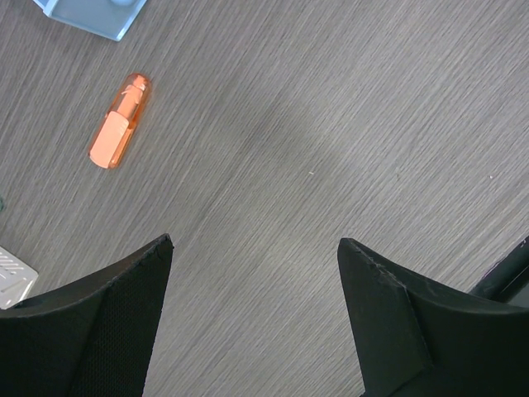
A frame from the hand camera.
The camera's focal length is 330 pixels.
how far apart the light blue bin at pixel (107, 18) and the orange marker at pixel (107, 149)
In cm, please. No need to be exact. Just about 10 cm.
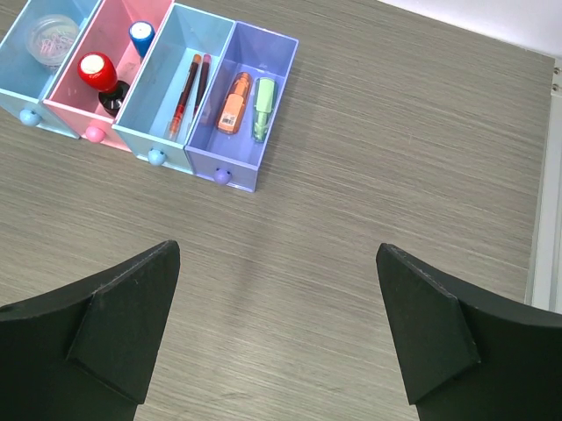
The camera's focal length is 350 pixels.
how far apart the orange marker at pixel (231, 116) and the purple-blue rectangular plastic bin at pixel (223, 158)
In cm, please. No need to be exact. Just about 10 cm.
